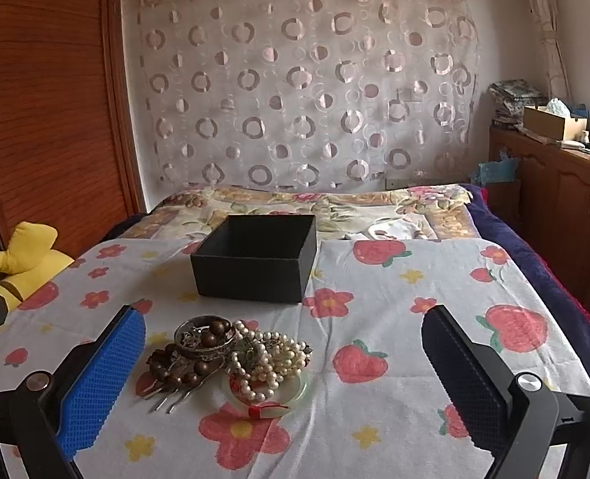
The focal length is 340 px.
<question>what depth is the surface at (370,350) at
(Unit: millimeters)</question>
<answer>297 millimeters.</answer>
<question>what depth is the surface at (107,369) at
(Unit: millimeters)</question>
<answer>81 millimeters.</answer>
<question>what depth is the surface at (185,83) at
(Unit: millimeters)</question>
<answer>2013 millimeters.</answer>
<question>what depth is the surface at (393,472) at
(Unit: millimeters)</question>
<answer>183 millimeters.</answer>
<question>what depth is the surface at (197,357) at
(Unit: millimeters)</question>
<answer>279 millimeters.</answer>
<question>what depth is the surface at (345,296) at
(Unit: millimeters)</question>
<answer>378 millimeters.</answer>
